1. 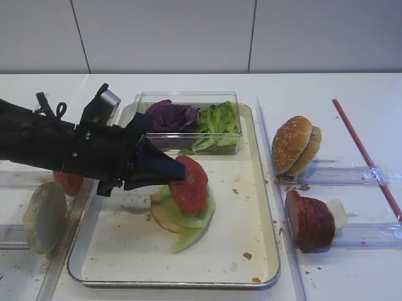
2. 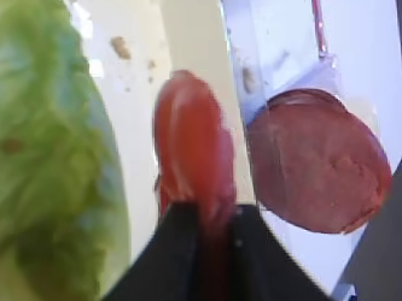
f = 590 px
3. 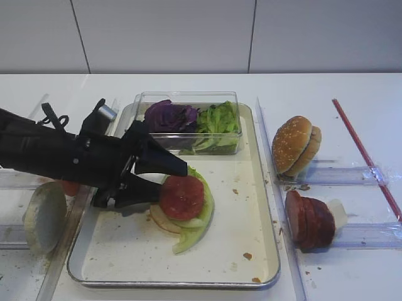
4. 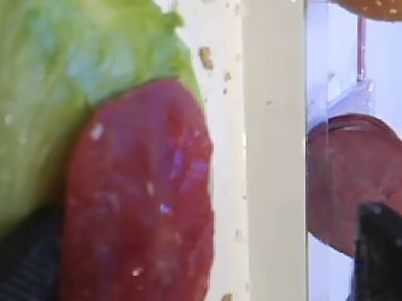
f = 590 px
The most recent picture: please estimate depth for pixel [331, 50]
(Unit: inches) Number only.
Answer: 14.0
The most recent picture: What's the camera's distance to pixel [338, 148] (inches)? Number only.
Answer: 10.4
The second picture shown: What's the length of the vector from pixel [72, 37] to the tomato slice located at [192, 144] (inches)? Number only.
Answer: 1.9
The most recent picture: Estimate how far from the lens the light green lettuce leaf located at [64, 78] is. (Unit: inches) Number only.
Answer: 4.4
